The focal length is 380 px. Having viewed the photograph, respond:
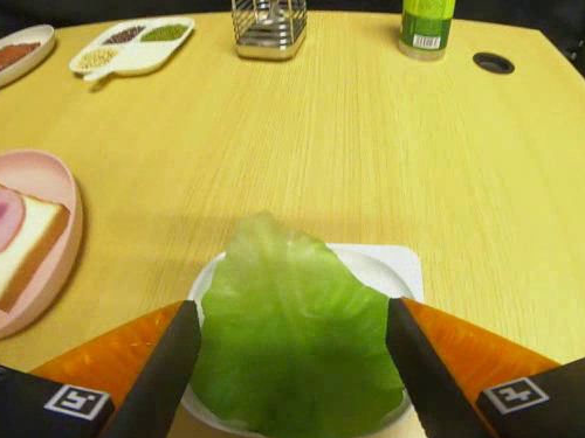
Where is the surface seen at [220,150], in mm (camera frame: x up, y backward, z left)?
(66, -319, 62)

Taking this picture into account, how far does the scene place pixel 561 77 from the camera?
0.37 meters

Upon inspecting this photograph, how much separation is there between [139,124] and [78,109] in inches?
4.24

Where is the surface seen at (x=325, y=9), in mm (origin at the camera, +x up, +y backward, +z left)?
(406, -560, -57)

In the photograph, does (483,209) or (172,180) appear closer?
(483,209)

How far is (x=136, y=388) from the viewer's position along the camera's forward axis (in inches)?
3.52

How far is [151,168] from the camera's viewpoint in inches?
12.13

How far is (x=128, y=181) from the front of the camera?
0.30m

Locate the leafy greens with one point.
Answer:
(293,345)

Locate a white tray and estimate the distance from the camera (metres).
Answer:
[383, 269], 0.231 metres

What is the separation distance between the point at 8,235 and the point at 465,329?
28.8 centimetres

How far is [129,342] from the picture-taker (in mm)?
116

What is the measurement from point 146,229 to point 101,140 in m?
0.14

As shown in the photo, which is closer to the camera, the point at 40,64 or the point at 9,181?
the point at 9,181

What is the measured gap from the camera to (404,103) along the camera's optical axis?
349 millimetres

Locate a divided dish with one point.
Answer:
(132,61)

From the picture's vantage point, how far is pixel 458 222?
0.25 metres

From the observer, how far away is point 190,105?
14.44 inches

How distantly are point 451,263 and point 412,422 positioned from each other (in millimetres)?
118

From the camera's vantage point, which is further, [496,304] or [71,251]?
[71,251]
